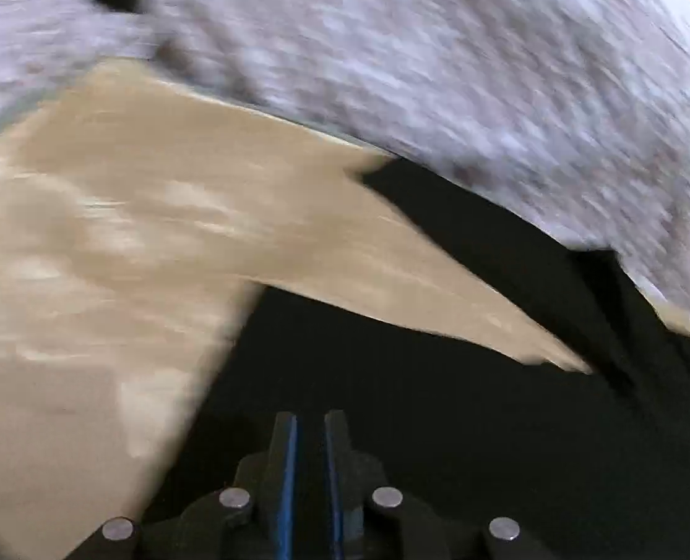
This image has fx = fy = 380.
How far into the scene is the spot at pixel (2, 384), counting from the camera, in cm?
Approx. 12.2 centimetres.

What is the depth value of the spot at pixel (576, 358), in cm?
Approx. 28.9 centimetres.

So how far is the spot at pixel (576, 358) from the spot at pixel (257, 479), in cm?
Approx. 30.8 centimetres.

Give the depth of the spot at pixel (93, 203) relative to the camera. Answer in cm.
Approx. 23.1 centimetres.

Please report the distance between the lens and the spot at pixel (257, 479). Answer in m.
Approx. 0.083 metres.

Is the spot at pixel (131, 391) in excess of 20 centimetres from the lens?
No.

